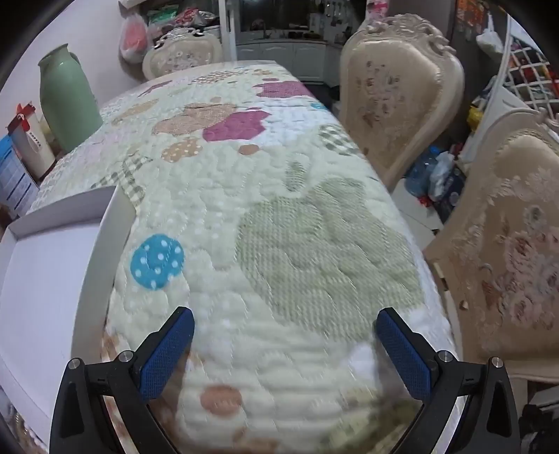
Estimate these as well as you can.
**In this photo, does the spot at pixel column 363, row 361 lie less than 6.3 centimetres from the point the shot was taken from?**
No

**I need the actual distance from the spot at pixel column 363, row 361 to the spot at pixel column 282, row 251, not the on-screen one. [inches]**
I get 3.2 inches.

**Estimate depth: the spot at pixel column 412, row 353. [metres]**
Roughly 0.063 metres from the viewpoint.

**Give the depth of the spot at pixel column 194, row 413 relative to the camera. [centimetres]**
Roughly 8.0 centimetres from the viewpoint.

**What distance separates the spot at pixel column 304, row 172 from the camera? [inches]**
The spot at pixel column 304, row 172 sits about 6.5 inches away.

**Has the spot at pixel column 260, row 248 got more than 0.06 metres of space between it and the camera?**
Yes

